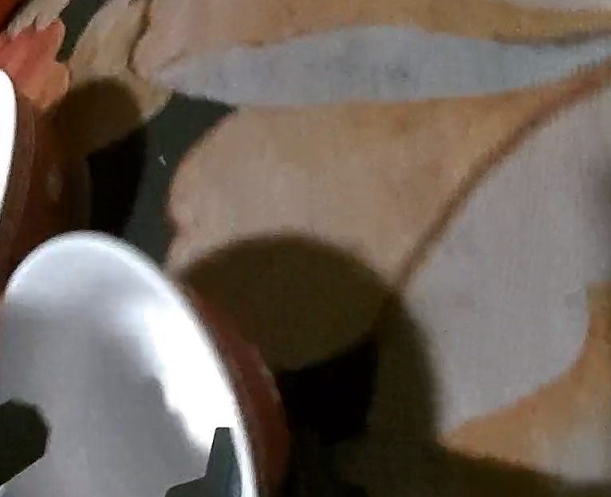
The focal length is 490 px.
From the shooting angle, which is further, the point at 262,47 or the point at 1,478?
the point at 262,47

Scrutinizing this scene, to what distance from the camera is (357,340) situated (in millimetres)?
126

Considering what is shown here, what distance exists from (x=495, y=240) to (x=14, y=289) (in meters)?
0.130

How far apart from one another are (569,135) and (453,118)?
32mm

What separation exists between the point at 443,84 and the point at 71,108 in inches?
6.81

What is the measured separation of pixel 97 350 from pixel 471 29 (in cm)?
14.5

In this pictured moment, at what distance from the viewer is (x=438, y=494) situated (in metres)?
0.108

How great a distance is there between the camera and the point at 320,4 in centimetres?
15.3

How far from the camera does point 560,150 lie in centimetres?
11.1

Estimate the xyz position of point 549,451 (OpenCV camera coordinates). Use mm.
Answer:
(59, 45, 98)

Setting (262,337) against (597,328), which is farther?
(262,337)

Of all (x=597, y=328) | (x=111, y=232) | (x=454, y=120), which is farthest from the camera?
(x=111, y=232)

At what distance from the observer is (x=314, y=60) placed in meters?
0.150

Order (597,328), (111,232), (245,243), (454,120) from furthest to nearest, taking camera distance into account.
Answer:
(111,232), (245,243), (454,120), (597,328)

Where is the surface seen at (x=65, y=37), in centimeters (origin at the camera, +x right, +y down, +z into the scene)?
(-12.9, -12.4, 23.3)

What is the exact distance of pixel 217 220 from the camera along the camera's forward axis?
0.155 metres

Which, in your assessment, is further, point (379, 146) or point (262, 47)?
point (262, 47)

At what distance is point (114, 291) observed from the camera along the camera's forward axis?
12.8 centimetres

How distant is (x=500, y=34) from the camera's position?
0.123 meters

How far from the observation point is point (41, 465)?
0.129 meters

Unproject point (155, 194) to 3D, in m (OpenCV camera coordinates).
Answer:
(-0.053, -0.021, 0.171)

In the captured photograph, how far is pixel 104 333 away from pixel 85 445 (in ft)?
0.125
